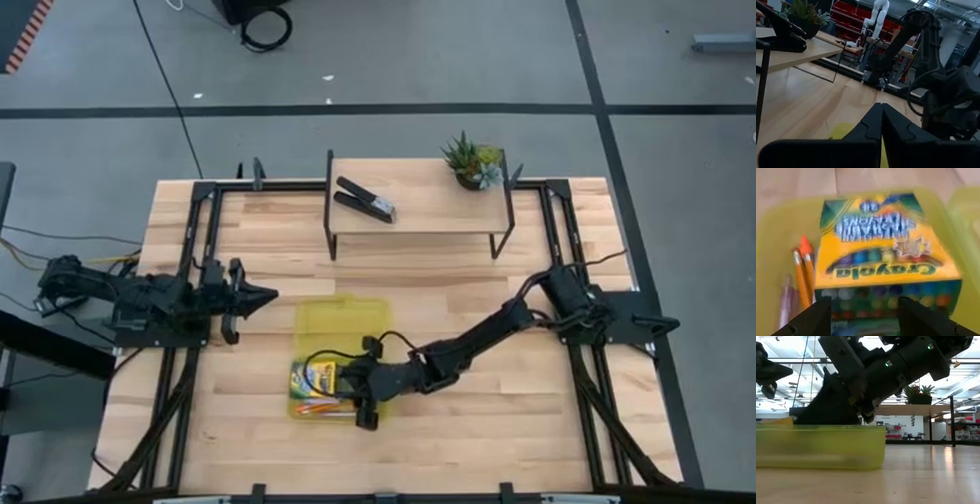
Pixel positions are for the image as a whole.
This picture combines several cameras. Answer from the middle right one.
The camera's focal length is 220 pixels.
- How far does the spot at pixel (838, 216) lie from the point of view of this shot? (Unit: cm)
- 14.7 centimetres
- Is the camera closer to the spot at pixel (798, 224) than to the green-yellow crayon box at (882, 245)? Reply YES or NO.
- NO
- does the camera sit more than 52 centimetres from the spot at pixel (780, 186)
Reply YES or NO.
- NO
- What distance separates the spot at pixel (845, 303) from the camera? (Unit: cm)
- 11.3 centimetres
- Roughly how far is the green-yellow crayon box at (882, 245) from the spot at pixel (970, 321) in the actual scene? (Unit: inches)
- 2.9 inches
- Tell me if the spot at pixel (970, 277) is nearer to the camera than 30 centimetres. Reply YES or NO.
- YES
